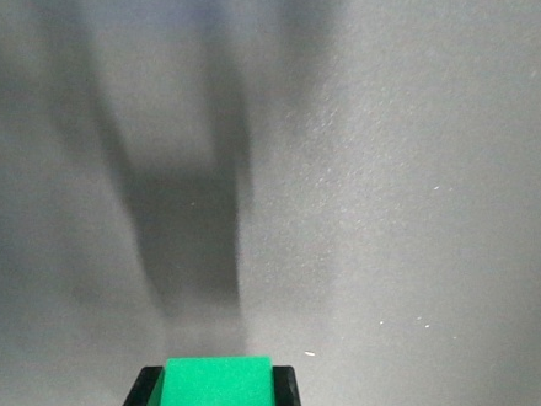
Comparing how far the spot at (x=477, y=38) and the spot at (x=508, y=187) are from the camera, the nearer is the spot at (x=477, y=38).
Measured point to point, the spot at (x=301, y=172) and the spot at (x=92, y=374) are 165 mm apart.
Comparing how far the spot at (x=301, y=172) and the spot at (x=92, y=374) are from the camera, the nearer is the spot at (x=301, y=172).
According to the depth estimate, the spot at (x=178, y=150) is 174 mm from the camera.
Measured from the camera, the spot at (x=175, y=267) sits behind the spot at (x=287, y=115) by 39 mm.
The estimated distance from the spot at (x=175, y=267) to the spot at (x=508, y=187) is 138 mm.
